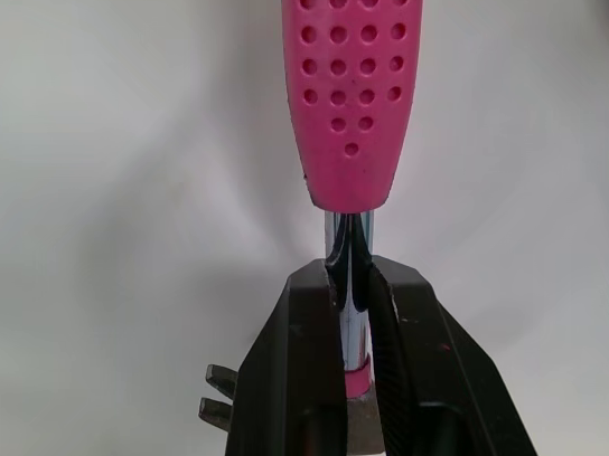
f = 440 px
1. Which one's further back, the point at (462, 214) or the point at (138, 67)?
the point at (462, 214)
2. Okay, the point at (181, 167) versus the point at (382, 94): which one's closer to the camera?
the point at (382, 94)
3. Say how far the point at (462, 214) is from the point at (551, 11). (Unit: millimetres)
approximately 52 millimetres
